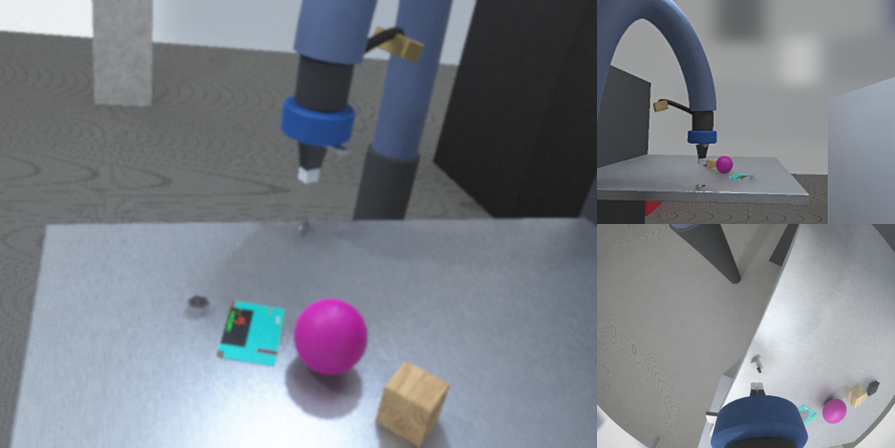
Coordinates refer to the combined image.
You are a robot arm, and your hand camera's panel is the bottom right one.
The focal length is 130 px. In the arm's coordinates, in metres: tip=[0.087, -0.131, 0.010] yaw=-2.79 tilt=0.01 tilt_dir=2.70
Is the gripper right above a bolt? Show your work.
Bolt: pixel (755, 362)
Going straight down, the gripper lands at: (754, 364)
Gap right in the picture ≈ -0.001 m
Gap up in the picture ≈ 0.010 m
Picture right, in the arm's axes = (cos(yaw), sin(yaw)) = (cos(-2.79), sin(-2.79)) = (-0.939, -0.344)
Picture up, in the arm's axes = (-sin(yaw), cos(yaw)) = (0.344, -0.939)
Move = gap right · picture right + gap up · picture up = -0.001 · (-0.939, -0.344) + 0.010 · (0.344, -0.939) = (0.004, -0.009) m
New position = tip + move = (0.087, -0.131) + (0.004, -0.009) = (0.091, -0.140) m
Distance to move = √(0.004² + (-0.009)²) = 0.010 m
Lined up (within 0.02 m)? 0.010 < 0.02, so yes
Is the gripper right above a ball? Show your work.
Ball: pixel (834, 411)
Going straight down, the gripper lands at: (754, 364)
Gap right in the picture ≈ 0.188 m
Gap up in the picture ≈ -0.112 m
Picture right, in the arm's axes = (cos(yaw), sin(yaw)) = (cos(-2.79), sin(-2.79)) = (-0.939, -0.344)
Picture up, in the arm's axes = (-sin(yaw), cos(yaw)) = (0.344, -0.939)
Move = gap right · picture right + gap up · picture up = 0.188 · (-0.939, -0.344) + (-0.112) · (0.344, -0.939) = (-0.215, 0.040) m
New position = tip + move = (0.087, -0.131) + (-0.215, 0.040) = (-0.128, -0.091) m
Distance to move = √((-0.215)² + 0.040²) = 0.219 m
Lined up (within 0.02 m)? 0.219 ≥ 0.02, so no
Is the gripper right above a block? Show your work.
Block: pixel (857, 396)
Going straight down, the gripper lands at: (754, 364)
Gap right in the picture ≈ 0.275 m
Gap up in the picture ≈ -0.101 m
Picture right, in the arm's axes = (cos(yaw), sin(yaw)) = (cos(-2.79), sin(-2.79)) = (-0.939, -0.344)
Picture up, in the arm's axes = (-sin(yaw), cos(yaw)) = (0.344, -0.939)
Move = gap right · picture right + gap up · picture up = 0.275 · (-0.939, -0.344) + (-0.101) · (0.344, -0.939) = (-0.293, 0.000) m
New position = tip + move = (0.087, -0.131) + (-0.293, 0.000) = (-0.206, -0.131) m
Distance to move = √((-0.293)² + 0.000²) = 0.293 m
Lined up (within 0.02 m)? 0.293 ≥ 0.02, so no
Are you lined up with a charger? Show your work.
Charger: pixel (872, 388)
Going straight down, the gripper lands at: (754, 364)
Gap right in the picture ≈ 0.368 m
Gap up in the picture ≈ -0.103 m
Picture right, in the arm's axes = (cos(yaw), sin(yaw)) = (cos(-2.79), sin(-2.79)) = (-0.939, -0.344)
Picture up, in the arm's axes = (-sin(yaw), cos(yaw)) = (0.344, -0.939)
Move = gap right · picture right + gap up · picture up = 0.368 · (-0.939, -0.344) + (-0.103) · (0.344, -0.939) = (-0.381, -0.030) m
New position = tip + move = (0.087, -0.131) + (-0.381, -0.030) = (-0.294, -0.161) m
Distance to move = √((-0.381)² + (-0.030)²) = 0.382 m
Lined up (within 0.02 m)? 0.382 ≥ 0.02, so no
